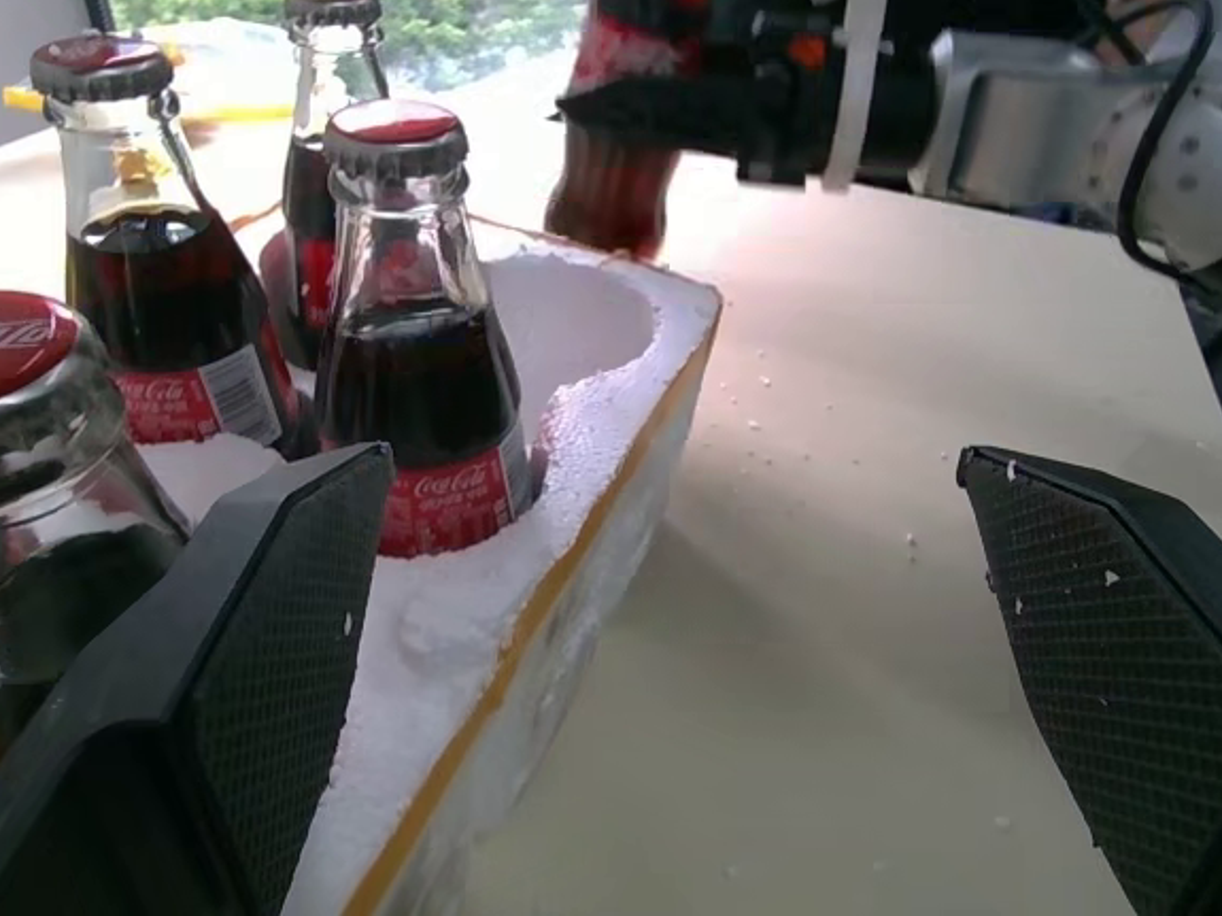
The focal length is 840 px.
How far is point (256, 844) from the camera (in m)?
0.06
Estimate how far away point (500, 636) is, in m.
0.16
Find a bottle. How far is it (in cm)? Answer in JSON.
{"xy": [415, 372], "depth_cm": 18.5}
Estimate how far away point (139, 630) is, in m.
0.06
